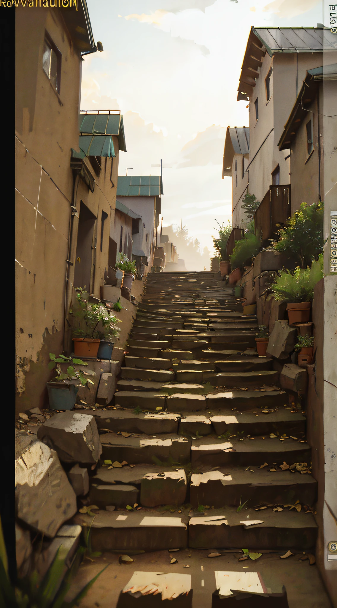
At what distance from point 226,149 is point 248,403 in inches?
672

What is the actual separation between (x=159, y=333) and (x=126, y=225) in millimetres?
8413

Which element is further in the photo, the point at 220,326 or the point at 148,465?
the point at 220,326

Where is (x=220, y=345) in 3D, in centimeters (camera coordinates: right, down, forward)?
(98, 78, 669)

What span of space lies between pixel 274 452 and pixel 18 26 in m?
5.01

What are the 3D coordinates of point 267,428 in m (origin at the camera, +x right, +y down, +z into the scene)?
(1.23, 1.54, 4.38)

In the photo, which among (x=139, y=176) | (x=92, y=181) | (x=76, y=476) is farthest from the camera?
(x=139, y=176)

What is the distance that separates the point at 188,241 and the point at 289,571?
65306mm

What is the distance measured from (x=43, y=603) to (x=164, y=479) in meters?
1.61

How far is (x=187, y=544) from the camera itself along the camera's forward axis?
3217 mm

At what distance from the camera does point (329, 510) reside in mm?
2729

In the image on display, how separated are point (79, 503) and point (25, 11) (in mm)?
4887

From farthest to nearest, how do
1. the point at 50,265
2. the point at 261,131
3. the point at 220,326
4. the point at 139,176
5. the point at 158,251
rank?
the point at 158,251 > the point at 139,176 > the point at 261,131 > the point at 220,326 > the point at 50,265

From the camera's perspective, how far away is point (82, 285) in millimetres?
6680

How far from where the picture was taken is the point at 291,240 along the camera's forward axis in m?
6.53

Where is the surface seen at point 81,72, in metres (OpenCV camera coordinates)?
(-1.33, -3.52, 5.37)

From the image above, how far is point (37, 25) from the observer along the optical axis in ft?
12.5

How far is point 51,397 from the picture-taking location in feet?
14.0

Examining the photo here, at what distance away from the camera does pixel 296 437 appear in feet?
14.0

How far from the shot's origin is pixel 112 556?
3.13 meters

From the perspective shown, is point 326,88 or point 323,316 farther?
point 323,316

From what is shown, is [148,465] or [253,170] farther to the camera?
[253,170]

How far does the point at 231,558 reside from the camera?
3100mm
